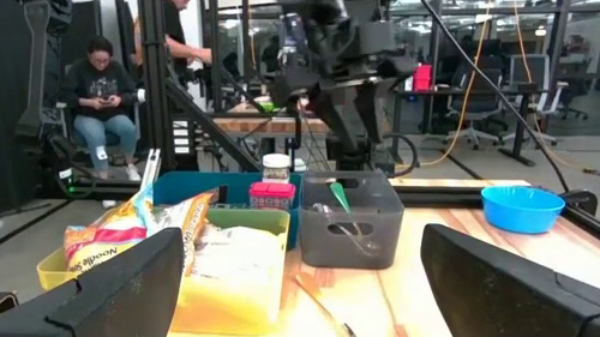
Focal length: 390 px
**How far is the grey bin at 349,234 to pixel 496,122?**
4.80 metres

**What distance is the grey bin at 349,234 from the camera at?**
0.49 metres

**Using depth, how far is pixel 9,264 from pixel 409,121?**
3.96 metres

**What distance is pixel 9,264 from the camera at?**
2.15 metres

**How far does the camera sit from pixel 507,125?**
4.66 metres

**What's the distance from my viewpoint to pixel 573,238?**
0.62 metres

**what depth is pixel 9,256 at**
2.25 metres

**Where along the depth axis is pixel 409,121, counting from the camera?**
4.56 metres

